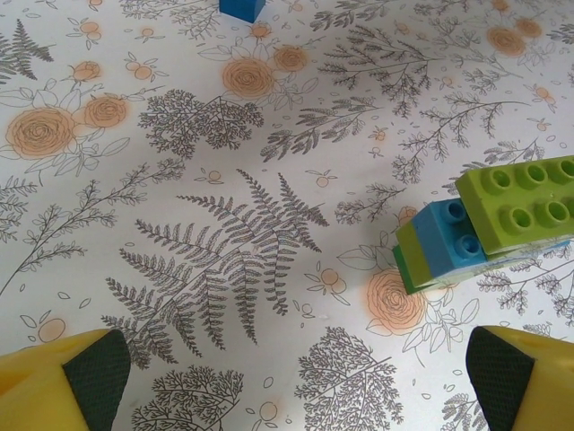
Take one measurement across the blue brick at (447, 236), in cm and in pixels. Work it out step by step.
Actual span ~ 3.1 cm
Edges: (433, 202), (460, 268)
Span in the image = sqrt((460 - 433)**2 + (268 - 202)**2) = 71 px
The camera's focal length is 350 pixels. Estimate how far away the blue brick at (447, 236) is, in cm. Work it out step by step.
Distance = focal length * actual span / span in the image = 350 * 3.1 / 71 = 15.3 cm
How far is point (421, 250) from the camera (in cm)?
17.1
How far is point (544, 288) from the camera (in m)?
0.236
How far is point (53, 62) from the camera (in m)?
0.250
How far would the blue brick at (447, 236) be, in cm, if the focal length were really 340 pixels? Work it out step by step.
Distance = focal length * actual span / span in the image = 340 * 3.1 / 71 = 14.8 cm
